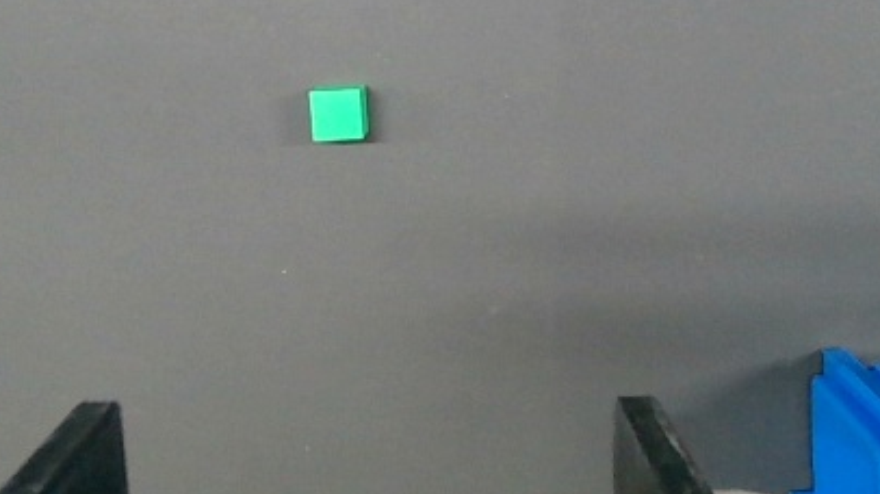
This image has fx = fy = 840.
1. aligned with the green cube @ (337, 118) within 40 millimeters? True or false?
False.
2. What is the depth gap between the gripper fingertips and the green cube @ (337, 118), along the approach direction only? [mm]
420 millimeters.
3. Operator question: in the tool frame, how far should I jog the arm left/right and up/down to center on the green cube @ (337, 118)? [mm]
51 millimeters to the left; 39 millimeters up.
